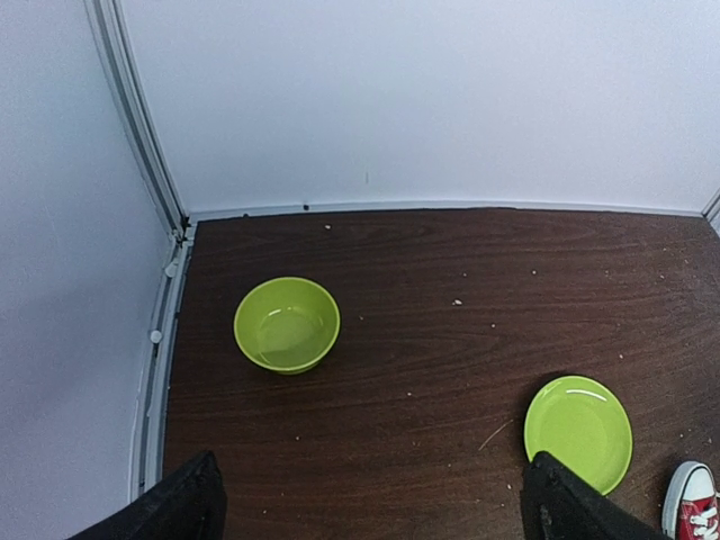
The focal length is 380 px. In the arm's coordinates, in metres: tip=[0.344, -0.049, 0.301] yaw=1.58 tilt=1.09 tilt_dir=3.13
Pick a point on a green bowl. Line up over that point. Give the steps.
Green bowl: pixel (286, 325)
Going straight down, the gripper lands at: (356, 520)
Offset right in the image: about -0.088 m
Offset up in the image: about 0.211 m
Image right, in the arm's axes = (cos(yaw), sin(yaw)) = (cos(1.58), sin(1.58)) = (-0.009, 1.000)
Image up, in the arm's axes = (-sin(yaw), cos(yaw)) = (-1.000, -0.009)
Move = offset right * image right + offset up * image up = -0.088 * (-0.009, 1.000) + 0.211 * (-1.000, -0.009) = (-0.210, -0.090) m
Target = tip + move = (0.344, -0.049) + (-0.210, -0.090) = (0.134, -0.139) m
Length of the move = sqrt((-0.210)^2 + (-0.090)^2) = 0.228 m
Lined up already (within 0.02 m)? 0.228 >= 0.02, so no
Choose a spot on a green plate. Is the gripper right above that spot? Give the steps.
Green plate: pixel (576, 421)
Going straight down, the gripper lands at: (356, 520)
Offset right in the image: about 0.257 m
Offset up in the image: about 0.095 m
Image right, in the arm's axes = (cos(yaw), sin(yaw)) = (cos(1.58), sin(1.58)) = (-0.009, 1.000)
Image up, in the arm's axes = (-sin(yaw), cos(yaw)) = (-1.000, -0.009)
Move = offset right * image right + offset up * image up = 0.257 * (-0.009, 1.000) + 0.095 * (-1.000, -0.009) = (-0.097, 0.256) m
Target = tip + move = (0.344, -0.049) + (-0.097, 0.256) = (0.247, 0.207) m
Length of the move = sqrt((-0.097)^2 + 0.256^2) = 0.274 m
Lined up (within 0.02 m)? 0.274 >= 0.02, so no
